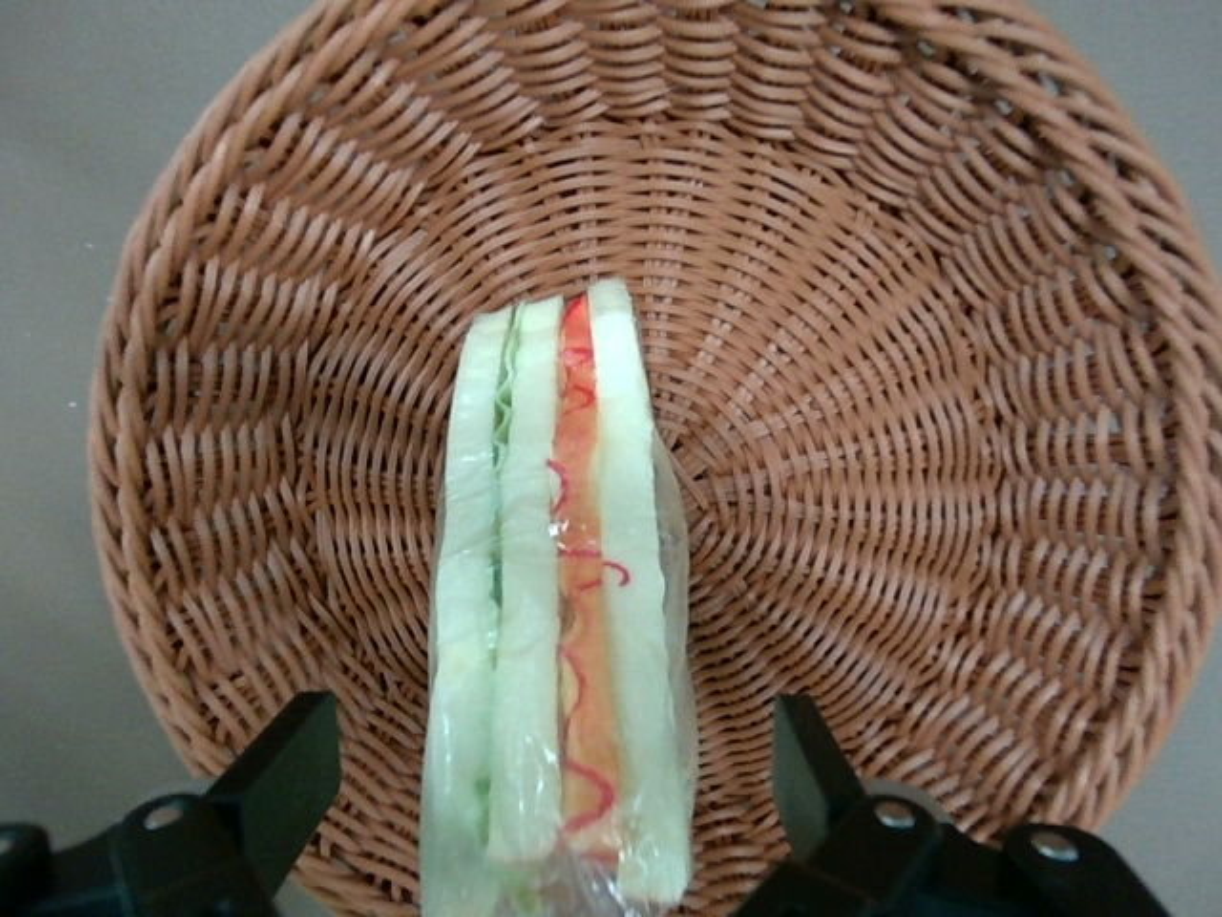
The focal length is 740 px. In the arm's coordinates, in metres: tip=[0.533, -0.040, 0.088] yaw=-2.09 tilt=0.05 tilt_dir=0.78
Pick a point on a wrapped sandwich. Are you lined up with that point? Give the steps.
Wrapped sandwich: pixel (560, 610)
Where the gripper would land: (561, 705)
Offset right in the picture ≈ 0.002 m
Offset up in the picture ≈ 0.027 m
Picture right, in the arm's axes = (cos(yaw), sin(yaw)) = (cos(-2.09), sin(-2.09)) = (-0.496, -0.868)
Picture up, in the arm's axes = (-sin(yaw), cos(yaw)) = (0.868, -0.496)
Move = offset right × picture right + offset up × picture up = 0.002 × (-0.496, -0.868) + 0.027 × (0.868, -0.496) = (0.022, -0.015) m
New position = tip + move = (0.533, -0.040) + (0.022, -0.015) = (0.555, -0.055) m
Length of the move = √(0.022² + (-0.015)²) = 0.027 m
Lined up (within 0.02 m)? 0.027 ≥ 0.02, so no
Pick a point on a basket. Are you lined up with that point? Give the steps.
Basket: pixel (915, 384)
Where the gripper would land: (561, 705)
Offset right in the picture ≈ 0.099 m
Offset up in the picture ≈ 0.067 m
Picture right, in the arm's axes = (cos(yaw), sin(yaw)) = (cos(-2.09), sin(-2.09)) = (-0.496, -0.868)
Picture up, in the arm's axes = (-sin(yaw), cos(yaw)) = (0.868, -0.496)
Move = offset right × picture right + offset up × picture up = 0.099 × (-0.496, -0.868) + 0.067 × (0.868, -0.496) = (0.009, -0.119) m
New position = tip + move = (0.533, -0.040) + (0.009, -0.119) = (0.542, -0.159) m
Length of the move = √(0.009² + (-0.119)²) = 0.119 m
Lined up (within 0.02 m)? 0.119 ≥ 0.02, so no
